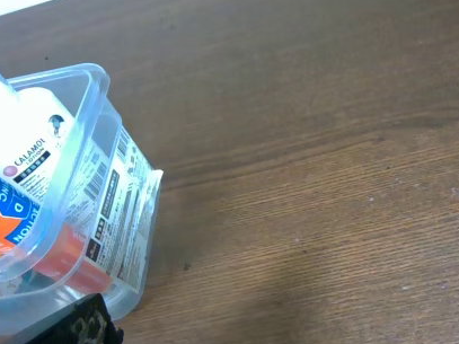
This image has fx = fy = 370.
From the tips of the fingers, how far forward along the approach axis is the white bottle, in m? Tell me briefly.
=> 0.119 m ahead.
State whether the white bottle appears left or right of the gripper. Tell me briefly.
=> Left.
